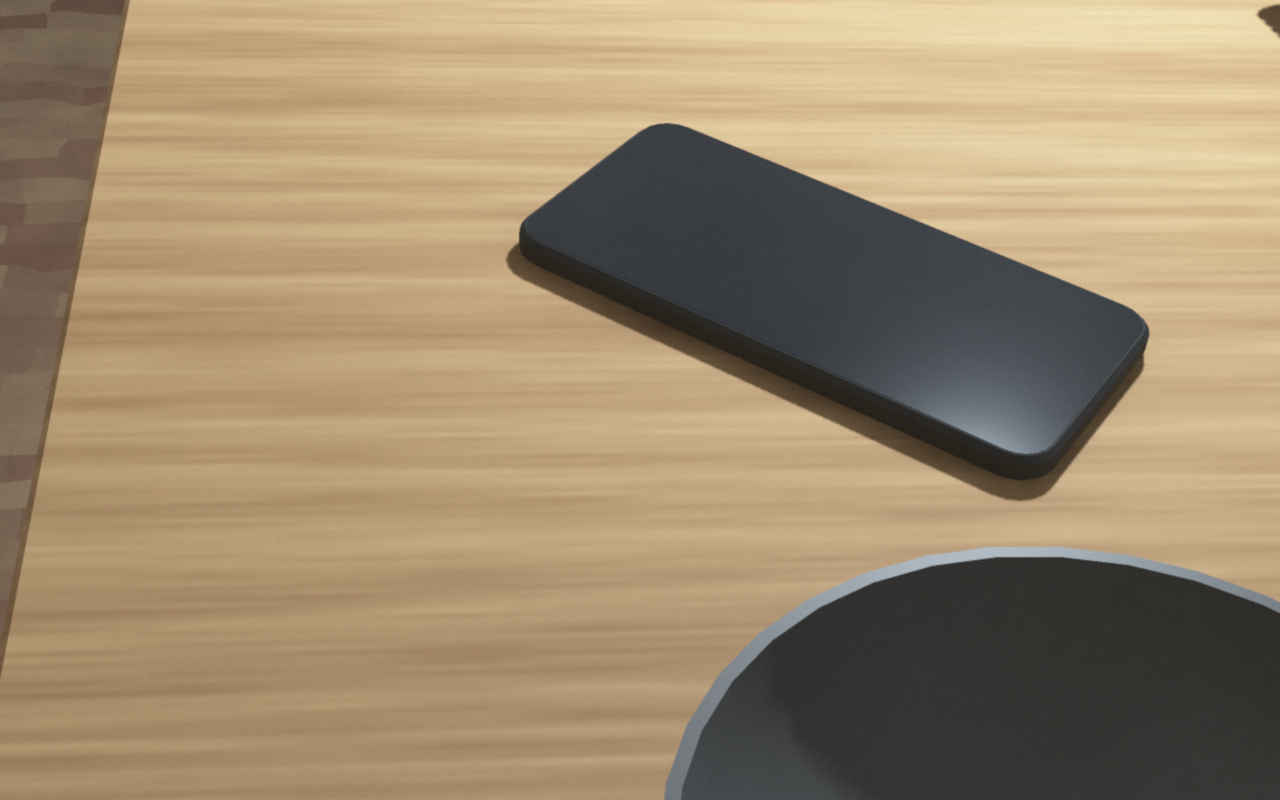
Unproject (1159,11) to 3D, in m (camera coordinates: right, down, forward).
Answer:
(0.175, -0.131, 0.688)

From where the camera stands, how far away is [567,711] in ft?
1.423

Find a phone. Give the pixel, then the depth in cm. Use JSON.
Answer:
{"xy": [842, 297], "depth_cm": 53.9}

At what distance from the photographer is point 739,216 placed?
565 millimetres

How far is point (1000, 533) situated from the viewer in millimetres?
485

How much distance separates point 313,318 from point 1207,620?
0.240 meters

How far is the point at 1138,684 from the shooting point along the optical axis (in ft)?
1.378

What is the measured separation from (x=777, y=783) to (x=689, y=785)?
3.1 centimetres

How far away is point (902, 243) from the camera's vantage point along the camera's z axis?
1.837 feet

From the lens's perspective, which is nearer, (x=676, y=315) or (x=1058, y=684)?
(x=1058, y=684)

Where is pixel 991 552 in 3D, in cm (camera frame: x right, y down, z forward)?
(7.2, 3.1, 41.8)

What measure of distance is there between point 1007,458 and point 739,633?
0.087 m

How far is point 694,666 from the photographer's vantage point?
44.6cm

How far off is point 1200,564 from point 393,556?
7.42 inches

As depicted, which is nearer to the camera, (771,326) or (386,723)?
(386,723)

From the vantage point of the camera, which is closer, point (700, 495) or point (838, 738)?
point (838, 738)

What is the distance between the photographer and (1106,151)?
0.618 meters

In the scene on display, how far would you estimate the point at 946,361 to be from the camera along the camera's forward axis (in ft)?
1.709
